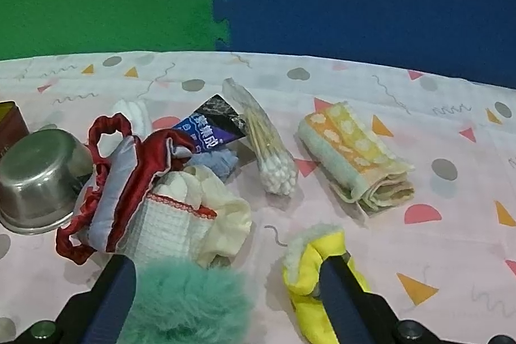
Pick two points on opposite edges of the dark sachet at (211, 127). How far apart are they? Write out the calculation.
Real span ≈ 4.1 cm
Edges: (197, 109), (224, 145)
Span in the image = √((224 - 197)² + (145 - 109)²) = 45 px
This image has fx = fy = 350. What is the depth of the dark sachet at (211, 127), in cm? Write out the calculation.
Depth = focal length × real span / span in the image = 350 × 4.1 / 45 = 31.9 cm
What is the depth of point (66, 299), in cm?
23.2
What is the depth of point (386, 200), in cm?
27.5
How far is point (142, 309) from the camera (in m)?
0.175
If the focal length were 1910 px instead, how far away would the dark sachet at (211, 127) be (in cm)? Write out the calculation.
Depth = focal length × real span / span in the image = 1910 × 4.1 / 45 = 174.0 cm
